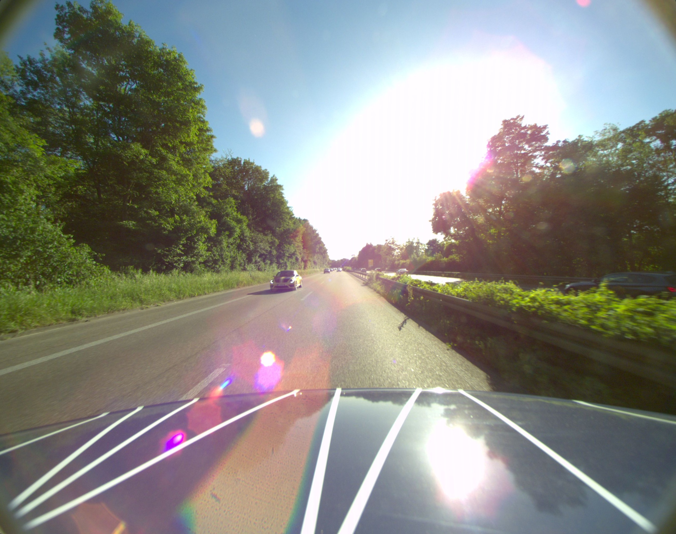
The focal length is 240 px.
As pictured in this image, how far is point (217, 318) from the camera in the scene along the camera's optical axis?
8476 mm

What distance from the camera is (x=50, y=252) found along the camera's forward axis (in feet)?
33.0

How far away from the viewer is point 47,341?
6.15 metres

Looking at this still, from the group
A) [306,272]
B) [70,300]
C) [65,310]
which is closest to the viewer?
[65,310]

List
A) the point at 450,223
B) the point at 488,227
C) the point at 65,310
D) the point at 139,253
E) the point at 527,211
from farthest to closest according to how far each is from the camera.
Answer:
1. the point at 488,227
2. the point at 450,223
3. the point at 527,211
4. the point at 139,253
5. the point at 65,310

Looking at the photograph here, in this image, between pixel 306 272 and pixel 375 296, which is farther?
pixel 306 272

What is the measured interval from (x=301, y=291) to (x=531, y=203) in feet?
68.9

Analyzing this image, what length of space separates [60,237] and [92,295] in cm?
279

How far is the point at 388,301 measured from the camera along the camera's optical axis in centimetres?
1093

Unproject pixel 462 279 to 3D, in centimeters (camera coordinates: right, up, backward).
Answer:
(1550, -130, -2987)

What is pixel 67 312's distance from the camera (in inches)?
303

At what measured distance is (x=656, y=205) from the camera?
1515 centimetres

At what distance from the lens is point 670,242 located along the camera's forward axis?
43.9ft

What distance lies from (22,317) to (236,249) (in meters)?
23.7

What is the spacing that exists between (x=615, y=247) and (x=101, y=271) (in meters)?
31.0

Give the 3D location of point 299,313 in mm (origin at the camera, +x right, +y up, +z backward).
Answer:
(-1482, -1638, -8857)

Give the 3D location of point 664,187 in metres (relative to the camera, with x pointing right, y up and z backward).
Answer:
(21.23, 5.33, -15.49)

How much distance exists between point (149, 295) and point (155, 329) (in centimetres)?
537

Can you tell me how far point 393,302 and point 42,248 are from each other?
14.8 meters

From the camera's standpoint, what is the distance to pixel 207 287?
15.6 meters

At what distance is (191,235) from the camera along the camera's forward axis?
1912 centimetres

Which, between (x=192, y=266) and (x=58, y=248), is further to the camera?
(x=192, y=266)

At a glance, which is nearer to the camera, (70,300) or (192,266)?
(70,300)
